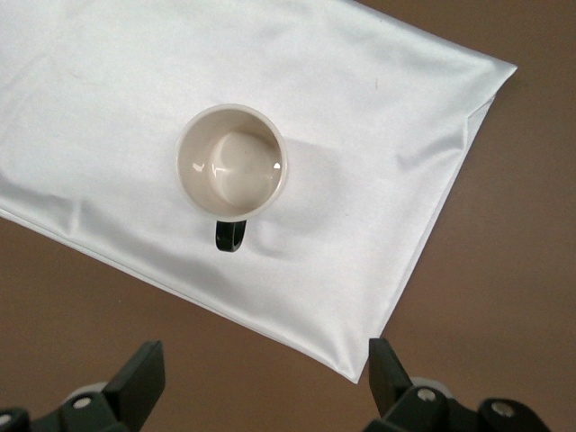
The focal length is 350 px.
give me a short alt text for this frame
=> Mug on shiny white cloth, seen from above
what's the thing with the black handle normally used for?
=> drinking hot drinks
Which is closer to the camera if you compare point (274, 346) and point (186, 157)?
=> point (186, 157)
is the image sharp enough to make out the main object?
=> Yes, it's a little soft but the main object is clear.
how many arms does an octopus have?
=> An octopus has eight arms.
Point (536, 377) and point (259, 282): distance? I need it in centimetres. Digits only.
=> 31
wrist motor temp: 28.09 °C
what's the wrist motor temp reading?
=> 28.09 °C
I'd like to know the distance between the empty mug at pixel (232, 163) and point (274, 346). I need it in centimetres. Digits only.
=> 20
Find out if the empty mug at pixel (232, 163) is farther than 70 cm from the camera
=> No.
